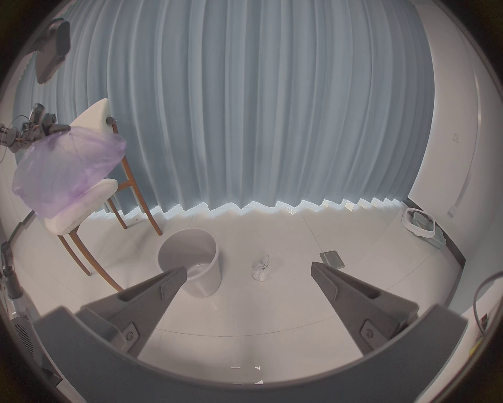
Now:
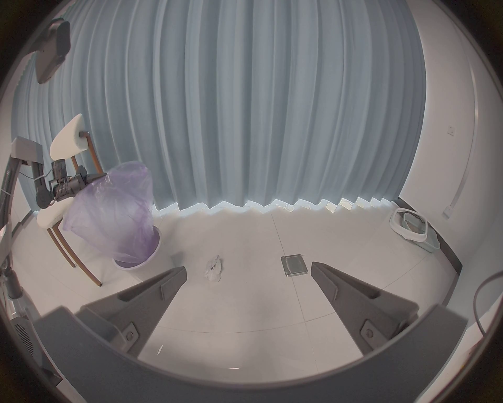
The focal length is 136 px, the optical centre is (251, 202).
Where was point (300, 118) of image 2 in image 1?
[332, 124]
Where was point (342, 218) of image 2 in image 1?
[358, 217]
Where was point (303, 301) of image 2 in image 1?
hidden
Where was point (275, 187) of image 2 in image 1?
[304, 187]
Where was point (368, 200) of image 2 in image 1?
[382, 200]
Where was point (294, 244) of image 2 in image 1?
[327, 241]
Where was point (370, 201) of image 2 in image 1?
[383, 201]
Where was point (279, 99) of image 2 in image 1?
[316, 105]
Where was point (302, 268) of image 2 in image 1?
[338, 262]
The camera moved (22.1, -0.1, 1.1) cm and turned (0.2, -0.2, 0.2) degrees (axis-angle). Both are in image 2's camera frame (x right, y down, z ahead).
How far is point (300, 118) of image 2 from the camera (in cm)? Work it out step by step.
In image 1: (332, 124)
Lens distortion: too large to triangulate
Estimated depth ≈ 68.6 cm
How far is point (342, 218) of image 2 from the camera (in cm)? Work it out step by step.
In image 1: (358, 217)
Lens distortion: too large to triangulate
Estimated depth ≈ 90.0 cm
